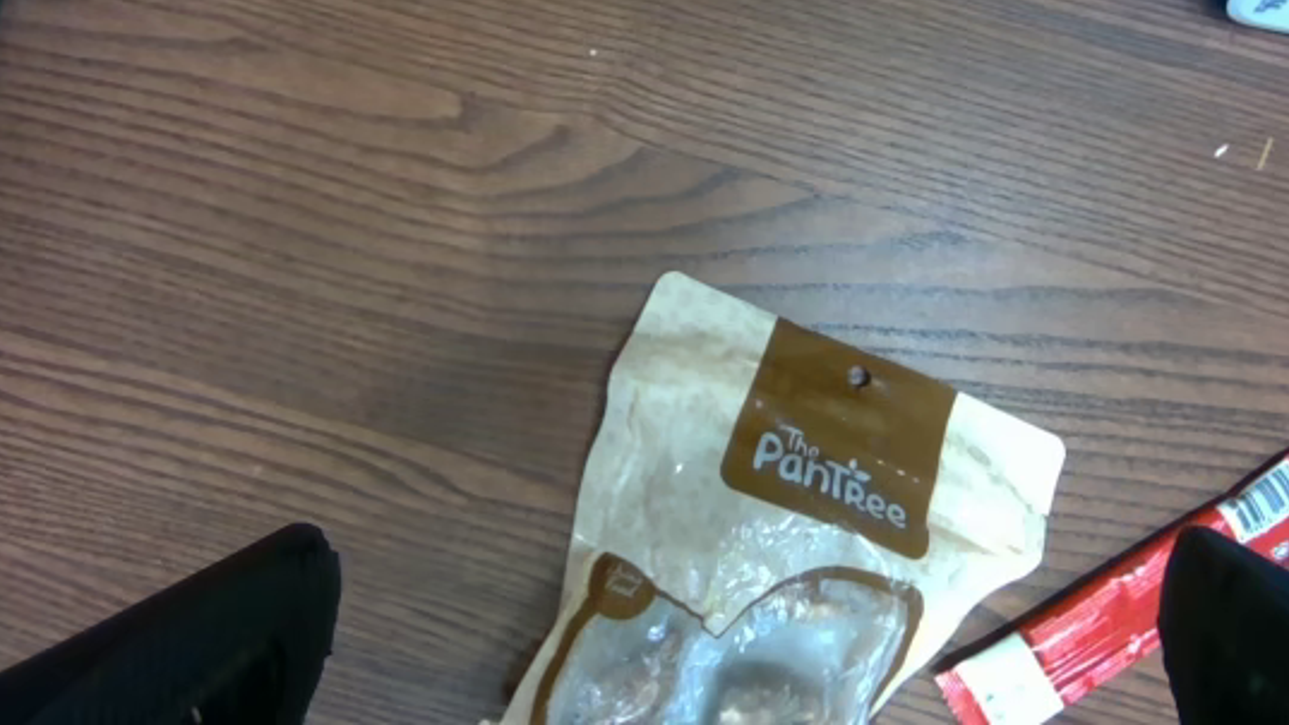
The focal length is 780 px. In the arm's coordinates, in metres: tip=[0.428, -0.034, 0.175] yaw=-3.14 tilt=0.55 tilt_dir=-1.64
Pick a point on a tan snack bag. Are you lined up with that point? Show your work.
Tan snack bag: pixel (814, 498)
Where the gripper would land: (714, 444)
Offset right in the image: about 0.032 m
Offset up in the image: about -0.017 m
Image right, in the arm's axes = (cos(yaw), sin(yaw)) = (cos(-3.14), sin(-3.14)) = (-1.000, -0.002)
Image up, in the arm's axes = (-sin(yaw), cos(yaw)) = (0.002, -1.000)
Move = offset right * image right + offset up * image up = 0.032 * (-1.000, -0.002) + (-0.017) * (0.002, -1.000) = (-0.032, 0.017) m
Goal = tip + move = (0.428, -0.034) + (-0.032, 0.017) = (0.396, -0.017) m
Distance to move = sqrt((-0.032)^2 + 0.017^2) = 0.036 m
Lined up (within 0.02 m)? 0.036 >= 0.02, so no
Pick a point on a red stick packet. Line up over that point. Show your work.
Red stick packet: pixel (1076, 642)
Where the gripper would land: (714, 444)
Offset right in the image: about 0.125 m
Offset up in the image: about -0.069 m
Image right, in the arm's axes = (cos(yaw), sin(yaw)) = (cos(-3.14), sin(-3.14)) = (-1.000, -0.002)
Image up, in the arm's axes = (-sin(yaw), cos(yaw)) = (0.002, -1.000)
Move = offset right * image right + offset up * image up = 0.125 * (-1.000, -0.002) + (-0.069) * (0.002, -1.000) = (-0.125, 0.069) m
Goal = tip + move = (0.428, -0.034) + (-0.125, 0.069) = (0.303, 0.035) m
Distance to move = sqrt((-0.125)^2 + 0.069^2) = 0.143 m
Lined up before moving (within 0.02 m)? 0.143 >= 0.02, so no
